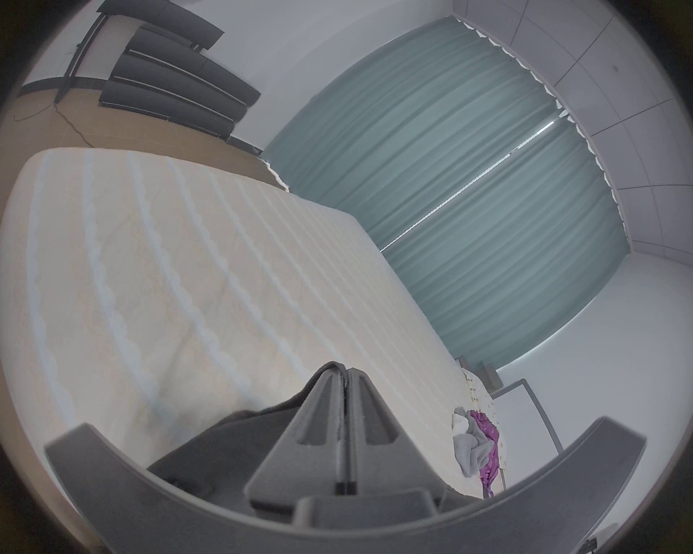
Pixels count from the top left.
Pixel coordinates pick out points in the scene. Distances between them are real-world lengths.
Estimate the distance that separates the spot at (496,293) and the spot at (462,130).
1.458 meters.
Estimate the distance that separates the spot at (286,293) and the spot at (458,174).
1.691 meters.
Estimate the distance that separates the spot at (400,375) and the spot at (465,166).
1.677 meters.
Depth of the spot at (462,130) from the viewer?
1.180 meters.
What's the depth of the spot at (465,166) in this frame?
1.258 meters.
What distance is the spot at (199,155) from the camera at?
0.998 meters.
